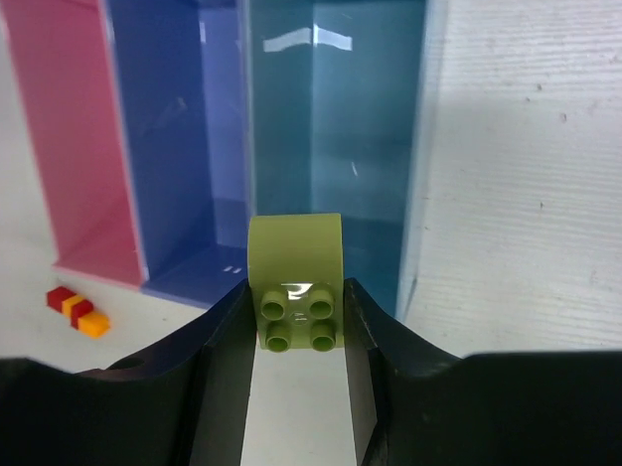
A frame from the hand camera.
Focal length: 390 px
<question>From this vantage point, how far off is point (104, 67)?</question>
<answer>26.5 cm</answer>
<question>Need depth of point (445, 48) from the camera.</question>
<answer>19.6 cm</answer>
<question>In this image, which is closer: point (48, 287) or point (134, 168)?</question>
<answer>Point (134, 168)</answer>
